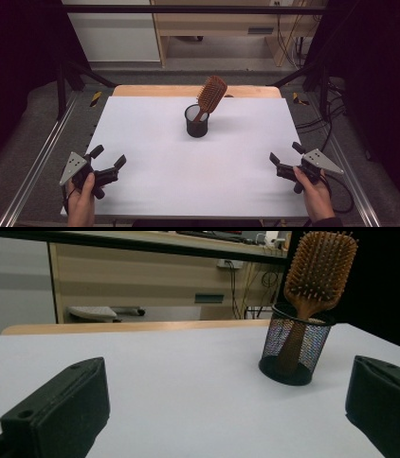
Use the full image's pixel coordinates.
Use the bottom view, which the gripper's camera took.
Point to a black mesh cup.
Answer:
(295, 345)

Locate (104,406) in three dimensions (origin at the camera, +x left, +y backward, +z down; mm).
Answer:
(34, -90, 22)

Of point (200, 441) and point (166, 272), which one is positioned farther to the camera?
point (166, 272)

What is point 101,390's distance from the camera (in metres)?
0.087

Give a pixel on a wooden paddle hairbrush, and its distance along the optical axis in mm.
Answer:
(318, 266), 363 mm

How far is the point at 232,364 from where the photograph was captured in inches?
15.54

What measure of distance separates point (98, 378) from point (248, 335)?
0.455 meters

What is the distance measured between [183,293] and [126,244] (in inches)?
23.09

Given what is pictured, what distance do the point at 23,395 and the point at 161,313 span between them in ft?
6.892

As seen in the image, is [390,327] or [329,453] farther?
[390,327]

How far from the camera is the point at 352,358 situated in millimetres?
485

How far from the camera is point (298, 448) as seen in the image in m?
0.252

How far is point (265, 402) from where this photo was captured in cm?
31.6

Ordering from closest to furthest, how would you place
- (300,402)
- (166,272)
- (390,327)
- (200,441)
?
(200,441), (300,402), (390,327), (166,272)

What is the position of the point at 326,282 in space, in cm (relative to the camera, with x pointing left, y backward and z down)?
(-17.9, -35.9, -8.8)

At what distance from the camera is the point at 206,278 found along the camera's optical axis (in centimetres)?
159.5

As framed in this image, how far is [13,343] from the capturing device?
1.173 feet

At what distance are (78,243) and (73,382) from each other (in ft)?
3.456

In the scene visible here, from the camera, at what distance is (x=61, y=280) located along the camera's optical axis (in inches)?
50.34
